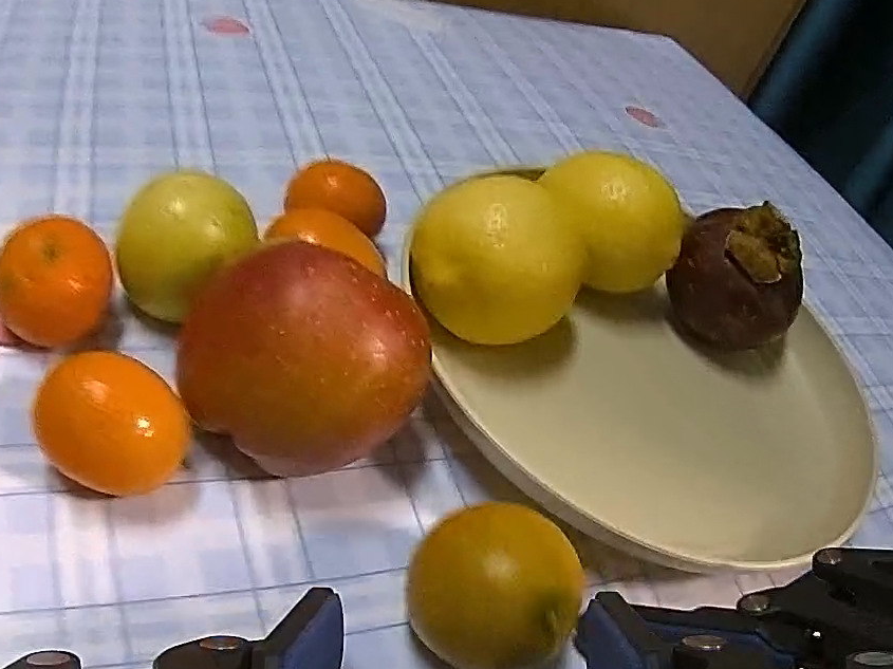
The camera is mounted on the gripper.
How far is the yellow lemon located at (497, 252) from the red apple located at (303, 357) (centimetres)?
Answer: The distance is about 8.4 cm.
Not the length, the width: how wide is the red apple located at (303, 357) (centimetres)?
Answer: Approximately 6.4 cm.
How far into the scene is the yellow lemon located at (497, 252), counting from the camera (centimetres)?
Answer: The yellow lemon located at (497, 252) sits about 24.1 cm away.
